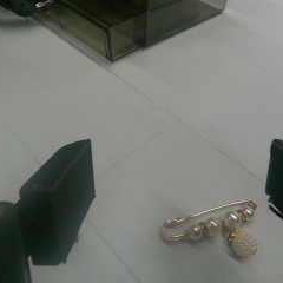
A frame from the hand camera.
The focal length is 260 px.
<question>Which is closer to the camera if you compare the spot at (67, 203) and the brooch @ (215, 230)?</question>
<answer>the spot at (67, 203)</answer>
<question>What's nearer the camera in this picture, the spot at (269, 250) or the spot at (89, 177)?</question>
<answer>the spot at (89, 177)</answer>
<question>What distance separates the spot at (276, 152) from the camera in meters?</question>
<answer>0.088 meters</answer>
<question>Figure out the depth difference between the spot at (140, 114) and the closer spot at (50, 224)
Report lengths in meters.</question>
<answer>0.123 meters</answer>
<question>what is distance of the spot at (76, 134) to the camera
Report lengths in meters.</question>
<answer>0.178 meters</answer>
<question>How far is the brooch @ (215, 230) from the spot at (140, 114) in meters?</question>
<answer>0.097 meters</answer>
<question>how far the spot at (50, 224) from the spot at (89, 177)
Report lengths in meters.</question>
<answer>0.029 meters</answer>
